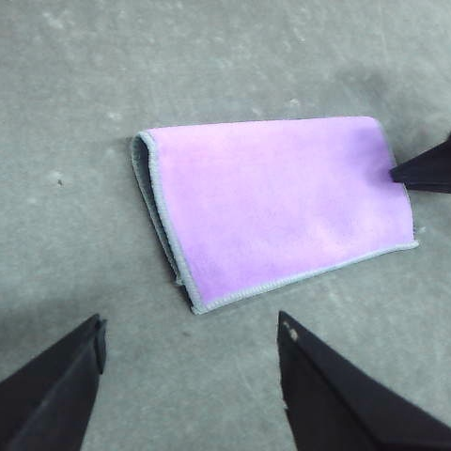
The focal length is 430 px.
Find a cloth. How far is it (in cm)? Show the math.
Pixel: (281, 201)
Endpoints: (251, 121), (301, 279)
Apparent span = √((301 − 251)² + (279 − 121)²) = 166 px
True span ≈ 12.8 cm
Distance from the camera = focal length × true span / apparent span = 430 × 12.8 / 166 = 33.2 cm
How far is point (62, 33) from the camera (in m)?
0.325
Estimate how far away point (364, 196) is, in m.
0.366
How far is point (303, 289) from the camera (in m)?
0.307
